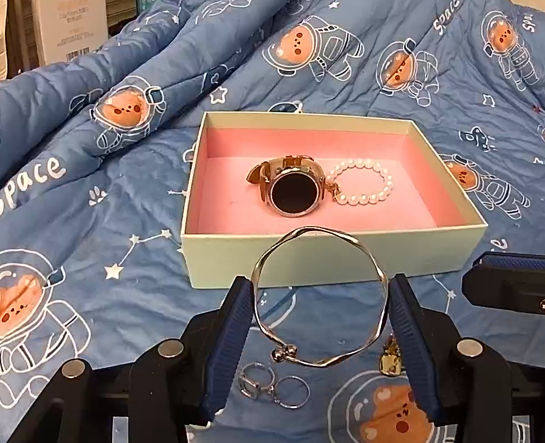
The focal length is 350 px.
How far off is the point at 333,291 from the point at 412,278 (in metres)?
0.061

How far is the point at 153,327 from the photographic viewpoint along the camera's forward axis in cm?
18.9

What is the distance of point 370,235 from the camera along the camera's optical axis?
0.195 meters

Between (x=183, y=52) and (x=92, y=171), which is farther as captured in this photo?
(x=183, y=52)

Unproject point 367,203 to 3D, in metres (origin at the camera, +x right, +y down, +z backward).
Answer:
(0.081, -0.015, -0.287)

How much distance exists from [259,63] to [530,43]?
0.454 m

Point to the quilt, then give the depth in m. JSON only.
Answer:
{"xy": [41, 208], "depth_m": 0.220}

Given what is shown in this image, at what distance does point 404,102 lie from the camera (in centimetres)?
40.0

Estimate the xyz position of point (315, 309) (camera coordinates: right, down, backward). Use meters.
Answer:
(0.026, 0.056, -0.213)

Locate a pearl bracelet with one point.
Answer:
(363, 184)

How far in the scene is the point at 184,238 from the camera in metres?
0.186

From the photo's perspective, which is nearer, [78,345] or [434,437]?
[434,437]

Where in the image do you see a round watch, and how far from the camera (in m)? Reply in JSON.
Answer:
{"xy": [292, 191], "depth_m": 0.260}

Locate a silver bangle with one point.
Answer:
[323, 234]

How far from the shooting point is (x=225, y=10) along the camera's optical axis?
32.4cm

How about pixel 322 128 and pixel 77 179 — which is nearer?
pixel 77 179

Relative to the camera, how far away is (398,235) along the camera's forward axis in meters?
0.198

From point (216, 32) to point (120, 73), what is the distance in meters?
0.109

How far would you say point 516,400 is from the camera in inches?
2.30

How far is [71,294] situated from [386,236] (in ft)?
0.657

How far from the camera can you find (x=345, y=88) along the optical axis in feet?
1.251
